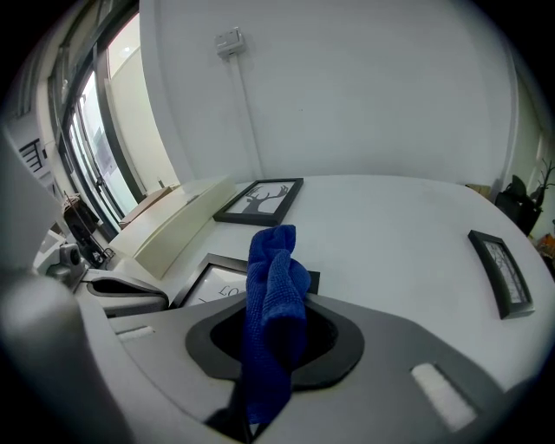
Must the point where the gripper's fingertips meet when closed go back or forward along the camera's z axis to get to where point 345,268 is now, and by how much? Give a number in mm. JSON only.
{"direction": "forward", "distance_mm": 28}

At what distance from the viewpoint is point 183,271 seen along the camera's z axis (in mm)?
172

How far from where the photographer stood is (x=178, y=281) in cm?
15.8

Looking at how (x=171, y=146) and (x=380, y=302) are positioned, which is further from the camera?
(x=171, y=146)

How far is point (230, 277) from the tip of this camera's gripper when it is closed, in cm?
6.2

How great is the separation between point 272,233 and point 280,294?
0.198ft

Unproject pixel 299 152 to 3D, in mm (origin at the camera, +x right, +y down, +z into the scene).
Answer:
(74, -248, 409)

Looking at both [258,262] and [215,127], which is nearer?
[258,262]

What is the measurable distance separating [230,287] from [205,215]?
0.199m

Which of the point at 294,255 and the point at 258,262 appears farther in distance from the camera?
the point at 294,255

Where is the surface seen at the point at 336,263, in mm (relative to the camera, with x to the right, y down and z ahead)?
(68, 45, 142)

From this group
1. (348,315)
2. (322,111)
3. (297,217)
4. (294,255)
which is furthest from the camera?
(322,111)

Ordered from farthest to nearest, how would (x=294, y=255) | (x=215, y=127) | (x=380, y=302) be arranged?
1. (x=215, y=127)
2. (x=294, y=255)
3. (x=380, y=302)

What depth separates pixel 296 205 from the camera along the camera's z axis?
10.17 inches

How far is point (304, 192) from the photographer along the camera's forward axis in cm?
30.1

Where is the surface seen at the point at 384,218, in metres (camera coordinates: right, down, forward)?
(0.175, -0.010, 0.180)

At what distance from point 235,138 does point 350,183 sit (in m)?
0.400

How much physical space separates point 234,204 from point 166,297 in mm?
233

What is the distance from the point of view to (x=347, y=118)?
32.2 centimetres

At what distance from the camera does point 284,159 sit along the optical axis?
16.93 inches

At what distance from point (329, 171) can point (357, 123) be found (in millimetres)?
192

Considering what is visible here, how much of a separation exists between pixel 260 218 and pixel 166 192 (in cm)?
56.6

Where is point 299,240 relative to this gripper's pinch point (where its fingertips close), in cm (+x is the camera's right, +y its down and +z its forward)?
(3.8, -3.1, 7.6)

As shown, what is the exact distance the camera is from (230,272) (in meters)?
0.149

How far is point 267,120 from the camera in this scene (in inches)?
14.01

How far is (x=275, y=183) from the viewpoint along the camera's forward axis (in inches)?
14.14

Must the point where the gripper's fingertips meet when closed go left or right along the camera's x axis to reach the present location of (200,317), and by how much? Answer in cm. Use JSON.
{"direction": "left", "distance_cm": 3.3}
